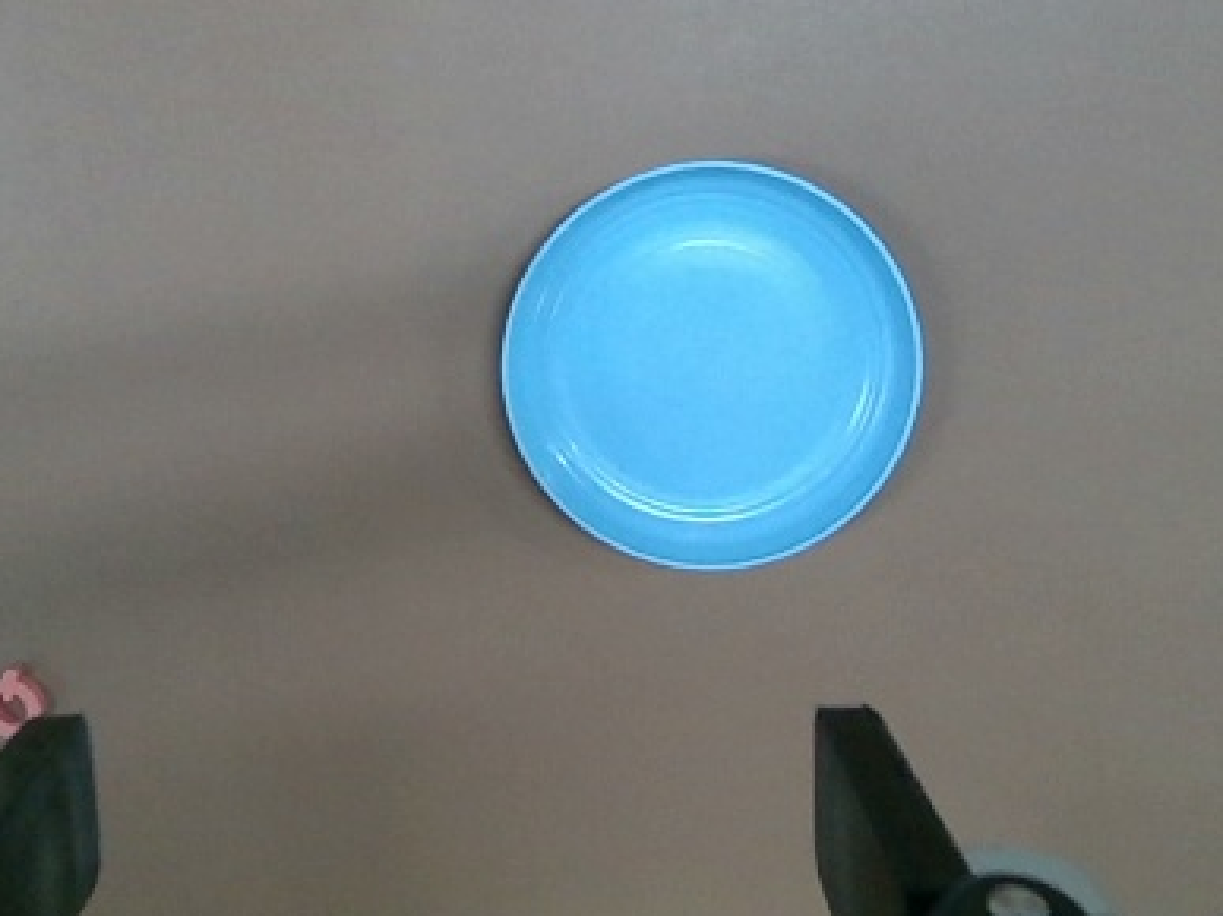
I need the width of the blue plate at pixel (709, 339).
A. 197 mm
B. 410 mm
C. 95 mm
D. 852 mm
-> A
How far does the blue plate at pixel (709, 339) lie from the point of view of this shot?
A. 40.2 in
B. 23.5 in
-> B
